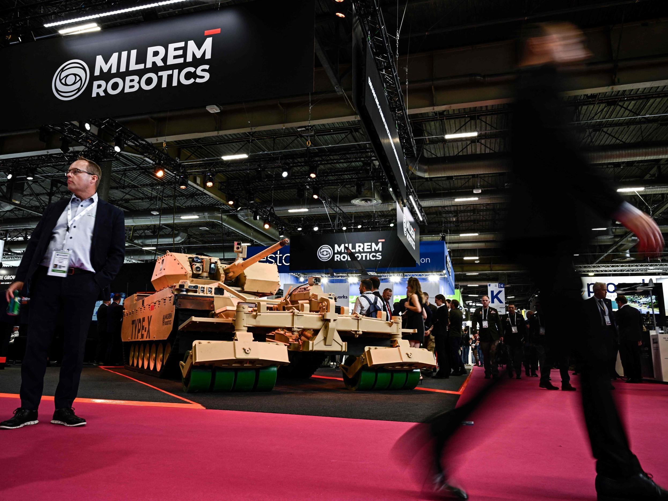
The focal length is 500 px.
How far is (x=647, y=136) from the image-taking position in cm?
1605

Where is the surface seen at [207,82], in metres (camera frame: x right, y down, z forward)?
(-1.14, -1.52, 4.53)

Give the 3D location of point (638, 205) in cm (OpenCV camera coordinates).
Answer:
(1222, -181, 2047)

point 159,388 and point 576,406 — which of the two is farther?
point 159,388

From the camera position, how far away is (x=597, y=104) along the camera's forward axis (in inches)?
540

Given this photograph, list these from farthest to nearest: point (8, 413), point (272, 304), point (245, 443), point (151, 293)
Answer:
point (151, 293)
point (272, 304)
point (8, 413)
point (245, 443)

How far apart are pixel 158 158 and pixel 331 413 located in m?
12.3

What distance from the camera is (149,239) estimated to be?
2725cm

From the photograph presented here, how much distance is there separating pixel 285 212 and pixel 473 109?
10515mm

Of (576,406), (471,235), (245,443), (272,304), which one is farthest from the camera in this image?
(471,235)

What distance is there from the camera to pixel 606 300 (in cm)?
989

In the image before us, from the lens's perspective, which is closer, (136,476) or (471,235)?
(136,476)

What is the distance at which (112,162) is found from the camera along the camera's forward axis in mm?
15419

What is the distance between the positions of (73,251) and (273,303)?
4.90m

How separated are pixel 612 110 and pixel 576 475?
47.9 feet

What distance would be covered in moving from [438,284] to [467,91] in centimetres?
1003

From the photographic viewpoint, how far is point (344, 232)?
1839 cm

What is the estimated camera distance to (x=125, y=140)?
44.4 ft

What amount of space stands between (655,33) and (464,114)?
4.72 m

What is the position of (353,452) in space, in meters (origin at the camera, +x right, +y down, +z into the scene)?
(0.10, 1.02, 2.53)

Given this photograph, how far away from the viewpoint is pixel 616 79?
35.2 ft

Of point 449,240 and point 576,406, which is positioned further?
point 449,240

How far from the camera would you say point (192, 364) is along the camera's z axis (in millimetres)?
5586
